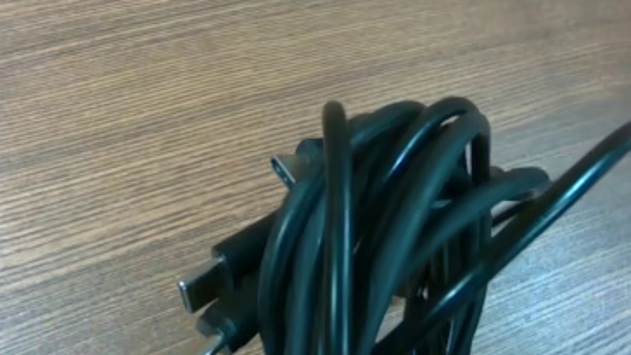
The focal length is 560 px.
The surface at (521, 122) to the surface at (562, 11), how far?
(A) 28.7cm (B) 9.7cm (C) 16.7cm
B
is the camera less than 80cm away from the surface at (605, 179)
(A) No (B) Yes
B
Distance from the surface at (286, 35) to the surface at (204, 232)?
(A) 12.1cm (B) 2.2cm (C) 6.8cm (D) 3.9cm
A
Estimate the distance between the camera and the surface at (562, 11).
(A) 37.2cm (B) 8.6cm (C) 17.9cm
A
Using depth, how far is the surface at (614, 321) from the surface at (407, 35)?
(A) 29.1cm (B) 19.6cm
B
